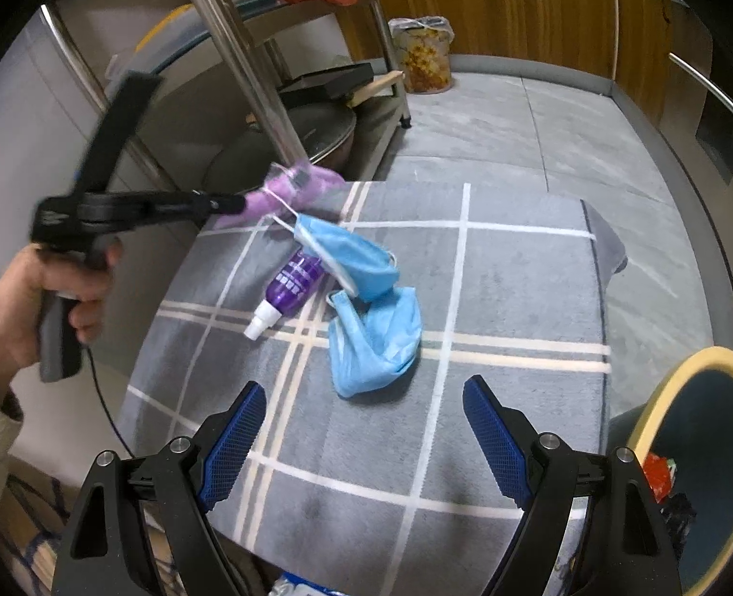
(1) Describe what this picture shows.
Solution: A gripper's two jaws reach over a grey checked cloth holding crumpled blue face masks and a purple bottle with a white tip, while a hand on the left holds another black gripper.
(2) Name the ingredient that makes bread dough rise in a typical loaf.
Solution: Yeast
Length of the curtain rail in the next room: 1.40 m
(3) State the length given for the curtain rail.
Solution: 1.40 m
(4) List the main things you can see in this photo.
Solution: Checked cloth, blue masks, purple bottle, hand-held gripper, bin, metal rack
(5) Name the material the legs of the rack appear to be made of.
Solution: Shiny metal
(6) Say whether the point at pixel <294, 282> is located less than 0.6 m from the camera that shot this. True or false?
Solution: true
